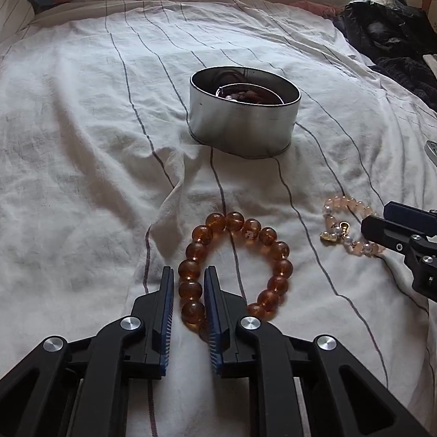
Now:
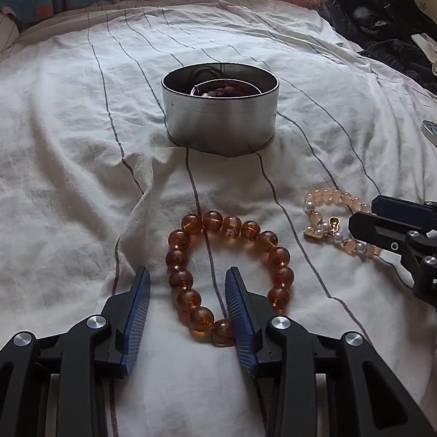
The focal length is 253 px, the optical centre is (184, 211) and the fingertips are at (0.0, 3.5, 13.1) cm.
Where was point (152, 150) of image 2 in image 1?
[182, 146]
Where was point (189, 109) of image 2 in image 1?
[217, 111]
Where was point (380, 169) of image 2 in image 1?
[384, 183]
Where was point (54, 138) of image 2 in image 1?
[81, 124]
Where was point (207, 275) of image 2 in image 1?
[231, 267]
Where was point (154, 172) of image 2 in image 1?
[185, 167]
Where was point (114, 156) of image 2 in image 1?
[144, 148]
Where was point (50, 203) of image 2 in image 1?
[78, 189]
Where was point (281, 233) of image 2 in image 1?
[296, 236]
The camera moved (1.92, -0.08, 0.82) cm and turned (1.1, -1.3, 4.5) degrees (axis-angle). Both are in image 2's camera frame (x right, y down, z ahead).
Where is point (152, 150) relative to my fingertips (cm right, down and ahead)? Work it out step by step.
Same point in image 1: (182, 146)
Lens distortion: small
With the camera's turn undone = (182, 146) rotated by (-1.1, 1.3, -4.5) degrees = (183, 151)
Parallax in x = 183 - 152 = 31 px
Pixels from centre = 183 - 184 = -1 px
Depth = (focal length × move right - pixels from centre × move ahead) / parallax = (253 × 1.92 - (-1) × 0.82) / 31 = (485.76 - (-0.82)) / 31 = 486.58 / 31 = 15.7 cm
Right of the camera = (x - centre x) × depth / focal length = (152 - 184) × 15.7 / 253 = -2.0 cm
Down from the camera = (y - centre y) × depth / focal length = (150 - 211) × 15.7 / 253 = -3.8 cm
From the fingertips = (right, down, depth) - fingertips = (-2.0, -3.8, 15.7) - (0.0, 3.5, 13.1) = (-2.0, -7.3, 2.6) cm
Is that point where the fingertips would close? no
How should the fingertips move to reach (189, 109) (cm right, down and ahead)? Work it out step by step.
Same point in image 1: (217, 111)
Lens distortion: small
With the camera's turn undone = (217, 111) rotated by (-1.1, 1.3, -4.5) degrees = (215, 114)
Parallax in x = 215 - 189 = 26 px
Pixels from centre = 215 - 184 = 31 px
Depth = (focal length × move right - pixels from centre × move ahead) / parallax = (253 × 1.92 - 31 × 0.82) / 26 = (485.76 - 25.42) / 26 = 460.34 / 26 = 17.7 cm
Right of the camera ≈ 0.4 cm
Down from the camera ≈ -7.5 cm
From the fingertips = (right, down, depth) - fingertips = (0.4, -7.5, 17.7) - (0.0, 3.5, 13.1) = (0.4, -11.0, 4.6) cm
Is that point where the fingertips would close? no
